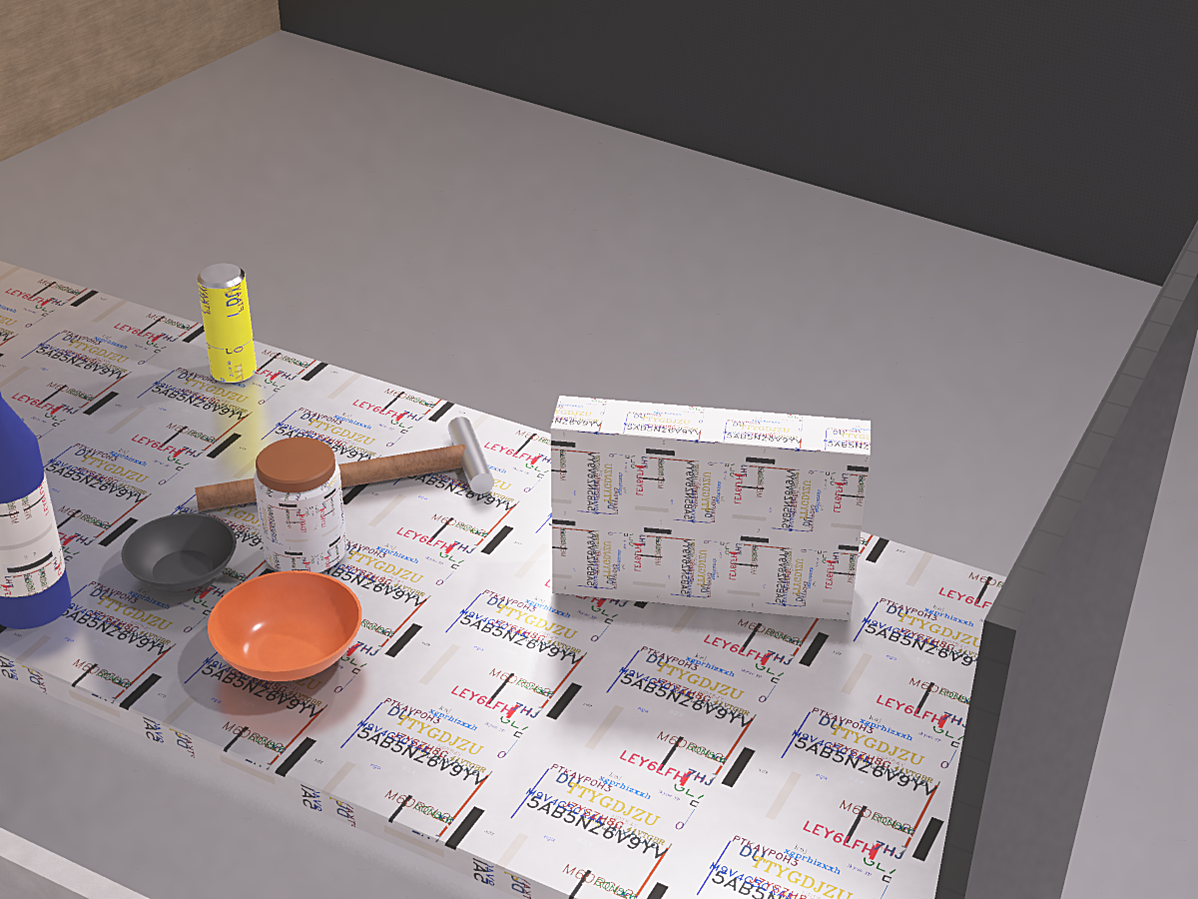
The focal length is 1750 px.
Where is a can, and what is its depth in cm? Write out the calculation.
Location: (227, 323)
Edges: (219, 263), (236, 383)
Size in pixels = √((236 − 219)² + (383 − 263)²) = 121 px
Actual size ≈ 14.1 cm
Distance from the camera = focal length × actual size ÷ size in pixels = 1750 × 14.1 ÷ 121 = 203.9 cm
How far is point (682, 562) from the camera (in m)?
1.685
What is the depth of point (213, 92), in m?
4.947
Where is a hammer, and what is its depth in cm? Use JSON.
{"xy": [380, 469], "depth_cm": 186.2}
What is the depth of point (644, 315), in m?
3.977
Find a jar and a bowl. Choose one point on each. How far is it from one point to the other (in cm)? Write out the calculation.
Jar: pixel (299, 504), depth ≈ 169.2 cm
Bowl: pixel (285, 624), depth ≈ 168.2 cm
Gap across the image ≈ 11.5 cm
Depth gap = 169.2 − 168.2 = 1.0 cm
Straight-line distance = √(gap across the image² + depth gap²) = √(11.5² + 1.0²) = 11.5 cm
